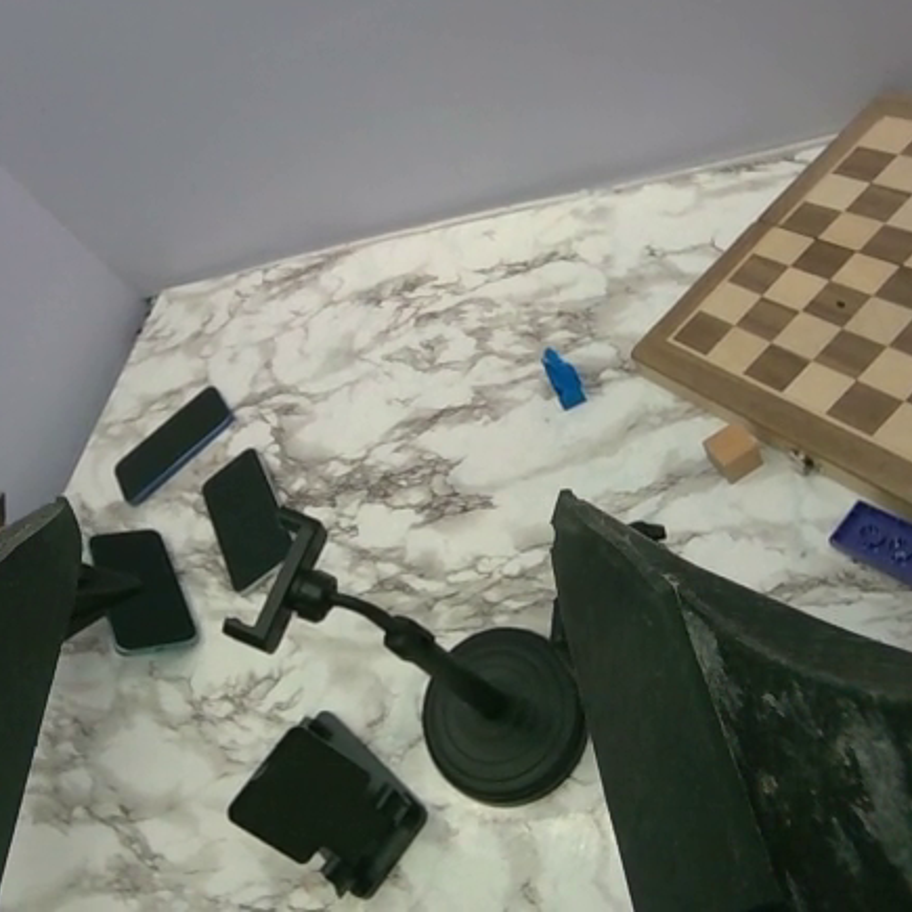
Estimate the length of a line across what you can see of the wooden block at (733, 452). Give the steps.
Actual size ≈ 3.2 cm
Endpoints: (719, 431), (747, 472)
Size in pixels = sqrt((747 - 719)^2 + (472 - 431)^2) = 50 px
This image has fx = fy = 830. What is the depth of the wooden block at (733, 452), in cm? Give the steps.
Distance = focal length * actual size / size in pixels = 830 * 3.2 / 50 = 53.1 cm
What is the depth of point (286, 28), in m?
0.724
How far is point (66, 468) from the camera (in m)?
1.017
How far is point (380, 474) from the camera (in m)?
0.712
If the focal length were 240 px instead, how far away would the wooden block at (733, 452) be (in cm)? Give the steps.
Distance = focal length * actual size / size in pixels = 240 * 3.2 / 50 = 15.4 cm
